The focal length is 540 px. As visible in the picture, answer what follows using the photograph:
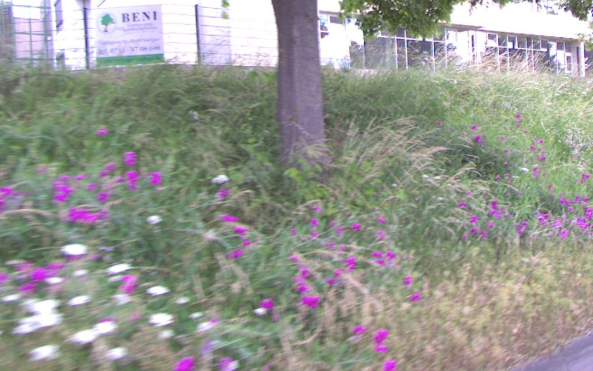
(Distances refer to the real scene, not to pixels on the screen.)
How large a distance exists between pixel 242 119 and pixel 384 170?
1.98 m

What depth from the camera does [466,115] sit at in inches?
331

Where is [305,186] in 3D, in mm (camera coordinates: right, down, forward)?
(97, 1, 5083)

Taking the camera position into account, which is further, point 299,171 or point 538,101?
point 538,101

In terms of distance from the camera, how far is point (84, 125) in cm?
539

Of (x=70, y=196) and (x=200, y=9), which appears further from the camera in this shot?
(x=200, y=9)

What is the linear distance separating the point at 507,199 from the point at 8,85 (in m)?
5.60

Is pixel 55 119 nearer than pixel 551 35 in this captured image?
Yes

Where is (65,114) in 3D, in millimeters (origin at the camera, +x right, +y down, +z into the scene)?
(-2364, -717, 5828)

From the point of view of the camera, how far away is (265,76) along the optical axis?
5418mm

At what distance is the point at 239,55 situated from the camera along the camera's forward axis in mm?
7712

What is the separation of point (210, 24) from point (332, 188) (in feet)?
33.3

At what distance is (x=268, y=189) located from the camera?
5348 mm

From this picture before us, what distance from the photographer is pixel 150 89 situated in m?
7.21

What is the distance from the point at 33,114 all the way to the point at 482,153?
5.24 meters

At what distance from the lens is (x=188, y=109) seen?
6910mm

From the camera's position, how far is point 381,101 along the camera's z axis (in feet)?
27.0

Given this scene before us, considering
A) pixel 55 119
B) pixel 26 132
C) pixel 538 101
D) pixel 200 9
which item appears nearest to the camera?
pixel 26 132

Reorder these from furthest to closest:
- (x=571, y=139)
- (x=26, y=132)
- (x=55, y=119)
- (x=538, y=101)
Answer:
(x=538, y=101) > (x=571, y=139) > (x=55, y=119) > (x=26, y=132)

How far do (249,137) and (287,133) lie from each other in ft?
4.16

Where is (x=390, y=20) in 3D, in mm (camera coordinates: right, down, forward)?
(1668, -2799, 9259)

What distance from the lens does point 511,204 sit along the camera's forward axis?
5.96 meters

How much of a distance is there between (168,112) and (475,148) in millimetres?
4013
